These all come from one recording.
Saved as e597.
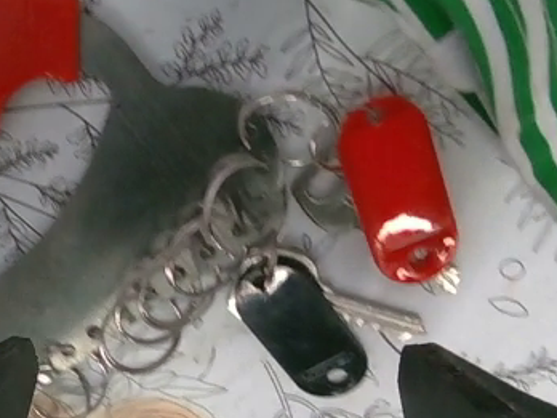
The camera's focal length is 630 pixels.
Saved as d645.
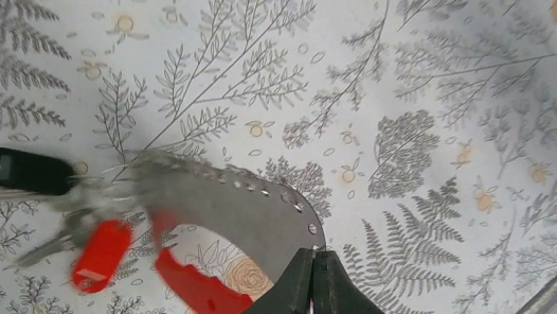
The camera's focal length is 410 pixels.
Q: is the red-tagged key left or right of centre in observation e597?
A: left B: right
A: B: right
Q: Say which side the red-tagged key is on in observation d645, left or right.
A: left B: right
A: A: left
